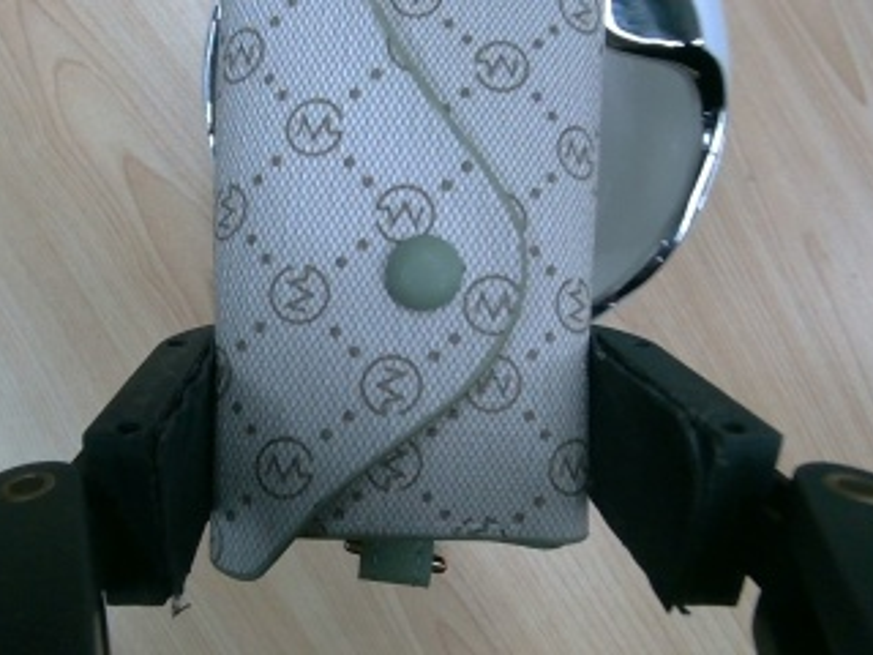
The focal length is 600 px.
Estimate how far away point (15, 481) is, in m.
0.065
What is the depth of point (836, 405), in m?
0.260
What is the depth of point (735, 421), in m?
0.066
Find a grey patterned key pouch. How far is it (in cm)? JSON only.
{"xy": [402, 260], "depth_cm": 8.2}
